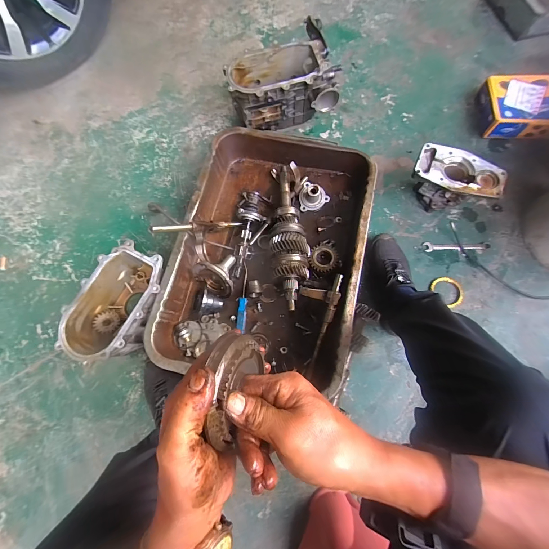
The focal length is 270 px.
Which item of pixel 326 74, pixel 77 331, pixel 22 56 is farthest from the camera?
pixel 22 56

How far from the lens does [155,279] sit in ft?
2.03

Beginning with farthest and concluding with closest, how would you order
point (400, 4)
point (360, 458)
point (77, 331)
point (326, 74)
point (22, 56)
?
point (400, 4) > point (22, 56) > point (326, 74) > point (77, 331) > point (360, 458)

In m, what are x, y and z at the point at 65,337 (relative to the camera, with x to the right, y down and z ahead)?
(-0.453, 0.136, 0.592)

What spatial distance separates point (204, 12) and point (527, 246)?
130.4 cm

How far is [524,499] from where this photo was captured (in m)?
0.20

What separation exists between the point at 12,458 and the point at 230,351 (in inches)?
31.47

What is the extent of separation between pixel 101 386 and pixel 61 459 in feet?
0.57

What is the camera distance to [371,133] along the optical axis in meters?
0.83

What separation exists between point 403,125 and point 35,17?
112.0 cm

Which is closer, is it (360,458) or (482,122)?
(360,458)

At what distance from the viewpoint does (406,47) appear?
867 millimetres

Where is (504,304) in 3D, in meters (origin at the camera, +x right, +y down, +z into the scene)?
(0.573, 0.074, 0.682)

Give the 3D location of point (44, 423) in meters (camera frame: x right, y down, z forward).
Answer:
(-0.553, 0.358, 0.656)

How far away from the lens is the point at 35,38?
0.82m

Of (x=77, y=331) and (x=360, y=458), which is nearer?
(x=360, y=458)

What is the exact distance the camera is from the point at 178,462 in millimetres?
180

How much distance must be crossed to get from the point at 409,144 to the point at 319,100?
28.9cm

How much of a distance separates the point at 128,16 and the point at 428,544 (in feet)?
5.02

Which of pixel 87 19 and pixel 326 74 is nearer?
pixel 326 74

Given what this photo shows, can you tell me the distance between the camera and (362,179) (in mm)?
704

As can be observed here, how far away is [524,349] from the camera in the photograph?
657 mm

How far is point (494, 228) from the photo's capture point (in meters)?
0.72
